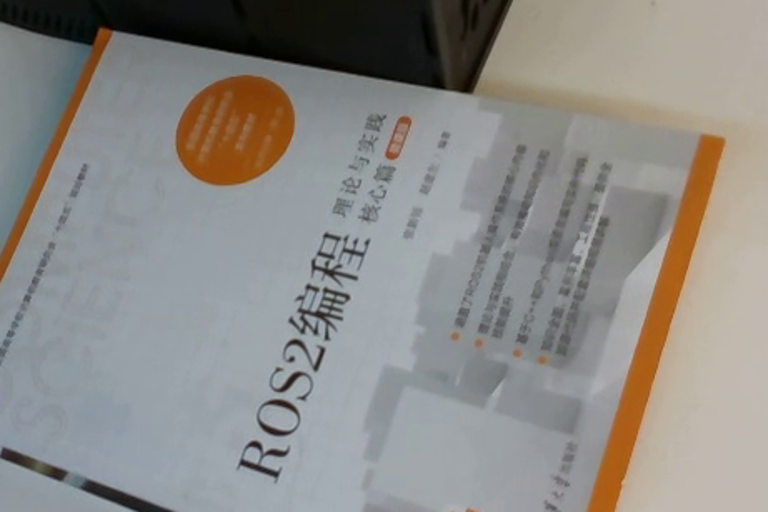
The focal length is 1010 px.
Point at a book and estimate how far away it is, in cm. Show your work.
Pixel: (334, 321)
Endpoints: (20, 213), (644, 403)
Size in pixels = √((644 - 20)² + (403 - 213)²) = 652 px
True size ≈ 26.1 cm
Depth = focal length · true size / size in pixels = 1010 · 26.1 / 652 = 40.4 cm
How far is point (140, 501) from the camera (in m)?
0.387
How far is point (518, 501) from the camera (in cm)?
34.0
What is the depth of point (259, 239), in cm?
40.0
